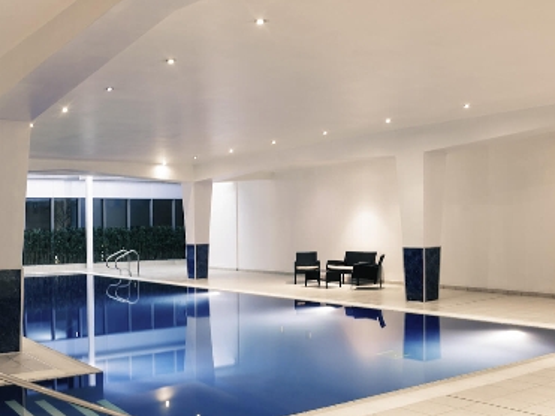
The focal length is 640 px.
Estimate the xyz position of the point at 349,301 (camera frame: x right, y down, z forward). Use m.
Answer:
(1.40, 1.86, 12.96)

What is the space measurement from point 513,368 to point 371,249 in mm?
9653

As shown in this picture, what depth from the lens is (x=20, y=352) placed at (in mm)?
7623

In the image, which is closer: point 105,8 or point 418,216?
point 105,8

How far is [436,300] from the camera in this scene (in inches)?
512

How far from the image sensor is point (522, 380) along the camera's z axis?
21.4 ft

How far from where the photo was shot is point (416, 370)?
7.26 m

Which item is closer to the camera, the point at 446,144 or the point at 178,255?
the point at 446,144

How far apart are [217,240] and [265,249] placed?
2.78 metres

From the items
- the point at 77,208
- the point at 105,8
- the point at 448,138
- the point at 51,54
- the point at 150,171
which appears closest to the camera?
the point at 105,8

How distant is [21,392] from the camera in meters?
6.10

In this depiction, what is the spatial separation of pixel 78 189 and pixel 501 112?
1685 centimetres

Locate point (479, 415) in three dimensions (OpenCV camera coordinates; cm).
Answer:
(160, 166, 532)

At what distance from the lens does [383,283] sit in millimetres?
16599

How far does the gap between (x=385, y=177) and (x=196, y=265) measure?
19.4ft

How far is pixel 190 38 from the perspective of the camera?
6172 millimetres

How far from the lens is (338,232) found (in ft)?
58.0

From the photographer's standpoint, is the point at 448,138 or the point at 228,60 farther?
the point at 448,138

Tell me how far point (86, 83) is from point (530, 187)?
9262mm

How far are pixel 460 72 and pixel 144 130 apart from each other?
233 inches

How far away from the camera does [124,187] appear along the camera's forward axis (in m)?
25.0

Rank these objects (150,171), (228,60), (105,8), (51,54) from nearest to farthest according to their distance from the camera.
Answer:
(105,8), (51,54), (228,60), (150,171)

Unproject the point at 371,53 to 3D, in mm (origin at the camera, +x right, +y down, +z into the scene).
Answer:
(986, -1645, 7062)
